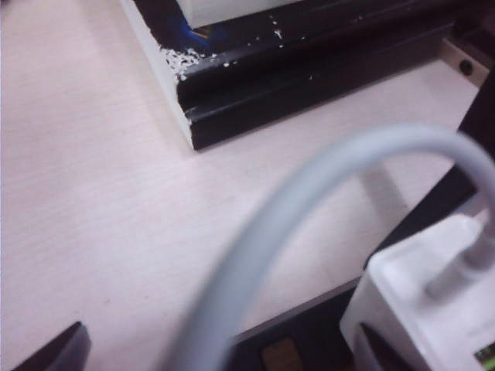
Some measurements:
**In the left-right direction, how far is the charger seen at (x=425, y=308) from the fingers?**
4.9 centimetres right.

